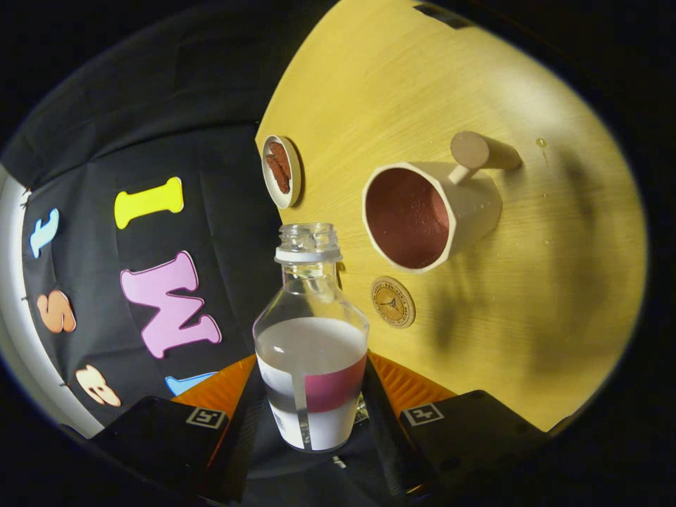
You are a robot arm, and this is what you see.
Question: What's the depth to the table at pixel (493,338)?
Answer: It's about 22.8 centimeters away.

Question: What's the depth to the point at (137,212)?
Answer: It's about 55.9 centimeters away.

Question: What's the depth to the point at (281,355)?
Answer: It's about 9.0 centimeters away.

Question: What's the depth to the point at (467,153)?
Answer: It's about 10.8 centimeters away.

Question: What's the depth to the point at (408,173)?
Answer: It's about 17.5 centimeters away.

